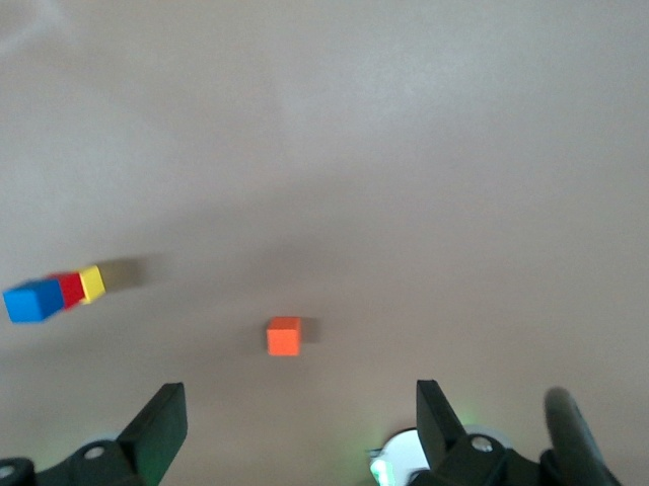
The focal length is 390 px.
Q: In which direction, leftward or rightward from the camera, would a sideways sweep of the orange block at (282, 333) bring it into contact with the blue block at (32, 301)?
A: Leftward.
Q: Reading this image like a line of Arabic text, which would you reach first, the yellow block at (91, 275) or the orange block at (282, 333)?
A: The orange block.
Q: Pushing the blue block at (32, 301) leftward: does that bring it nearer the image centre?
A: No.
